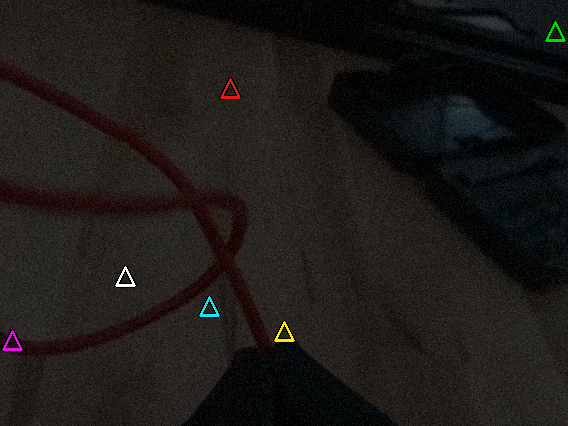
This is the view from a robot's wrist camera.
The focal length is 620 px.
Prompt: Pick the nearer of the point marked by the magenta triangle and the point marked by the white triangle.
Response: The closer one is the point marked by the magenta triangle.

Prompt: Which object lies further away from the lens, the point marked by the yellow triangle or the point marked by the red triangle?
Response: The point marked by the red triangle.

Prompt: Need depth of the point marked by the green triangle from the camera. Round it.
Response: 3.33 meters or so.

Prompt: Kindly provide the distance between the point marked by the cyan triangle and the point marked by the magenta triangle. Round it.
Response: Roughly 0.08 meters in a straight line.

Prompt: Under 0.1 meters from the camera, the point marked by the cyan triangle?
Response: No

